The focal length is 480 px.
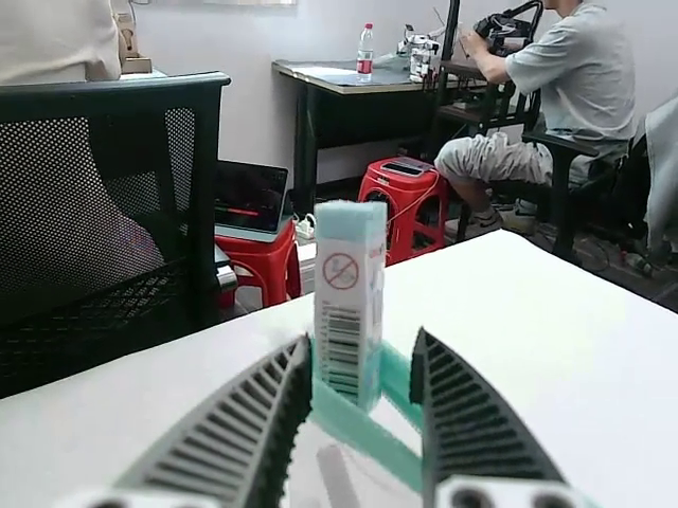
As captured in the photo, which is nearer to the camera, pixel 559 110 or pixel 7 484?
pixel 7 484

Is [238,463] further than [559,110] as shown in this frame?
No

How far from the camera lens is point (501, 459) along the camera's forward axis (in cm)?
8.2

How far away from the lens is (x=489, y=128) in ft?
6.804

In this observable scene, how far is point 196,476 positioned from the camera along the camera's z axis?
0.080 metres

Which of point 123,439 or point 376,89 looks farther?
point 376,89

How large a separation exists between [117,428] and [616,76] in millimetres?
1807

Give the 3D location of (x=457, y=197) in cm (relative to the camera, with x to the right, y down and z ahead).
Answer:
(53.3, -25.8, 218.9)

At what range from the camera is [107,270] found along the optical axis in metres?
0.635

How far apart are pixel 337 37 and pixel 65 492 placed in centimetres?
248.4

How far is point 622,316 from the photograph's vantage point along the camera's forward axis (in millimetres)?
546

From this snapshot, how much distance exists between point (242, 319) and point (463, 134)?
6.167 feet

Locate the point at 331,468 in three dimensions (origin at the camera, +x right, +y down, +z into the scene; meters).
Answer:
(-0.007, 0.160, 0.357)

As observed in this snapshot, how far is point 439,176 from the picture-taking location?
80.79 inches

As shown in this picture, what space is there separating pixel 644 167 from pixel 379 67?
1.382 meters

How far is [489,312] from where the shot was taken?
1.783ft

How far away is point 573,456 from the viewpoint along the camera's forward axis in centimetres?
37.5

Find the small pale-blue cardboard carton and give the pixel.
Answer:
(350,279)
